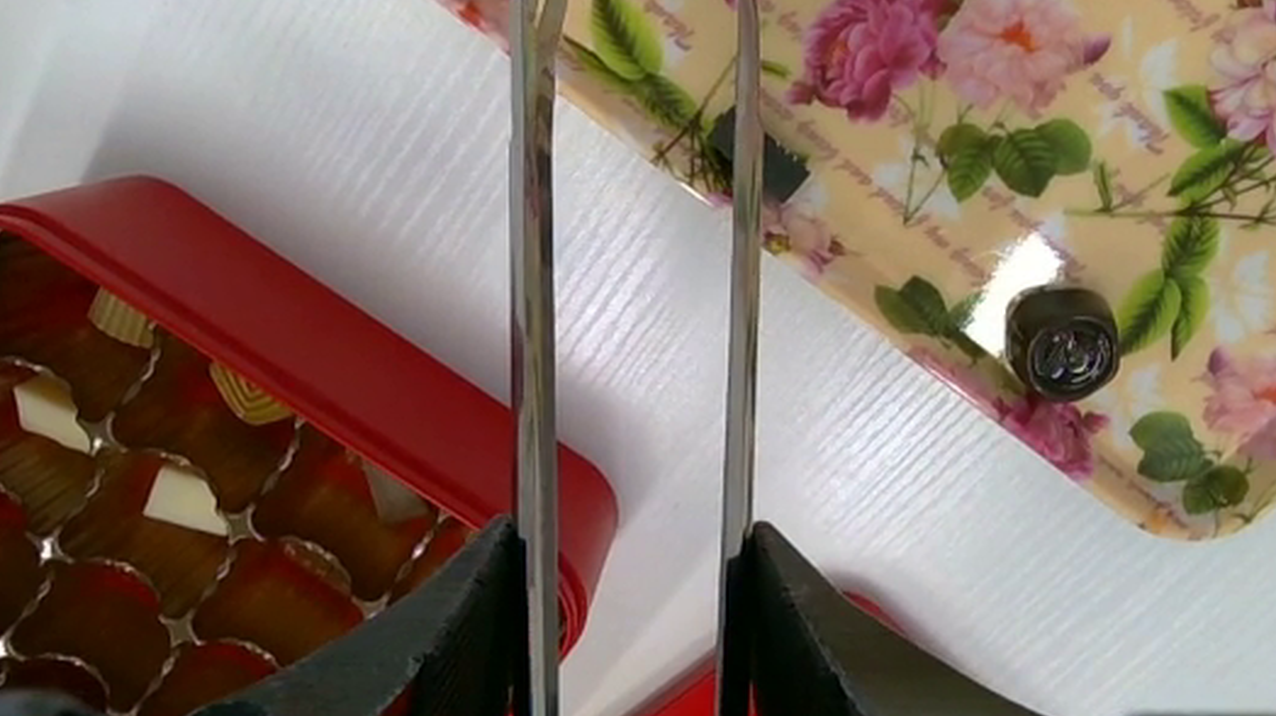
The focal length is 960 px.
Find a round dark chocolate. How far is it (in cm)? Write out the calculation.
Pixel: (1065, 347)
Edge pixels: (1062, 288), (1062, 400)
Size in the image = 400 - 288 = 112 px
True size: about 2.9 cm
Distance = focal length * true size / size in the image = 960 * 2.9 / 112 = 24.9 cm
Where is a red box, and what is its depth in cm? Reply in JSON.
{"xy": [232, 305], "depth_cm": 23.9}
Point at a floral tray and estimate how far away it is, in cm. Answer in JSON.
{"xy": [1118, 66], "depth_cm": 22.5}
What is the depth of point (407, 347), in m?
0.275
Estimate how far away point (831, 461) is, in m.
0.276
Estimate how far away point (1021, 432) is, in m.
0.249
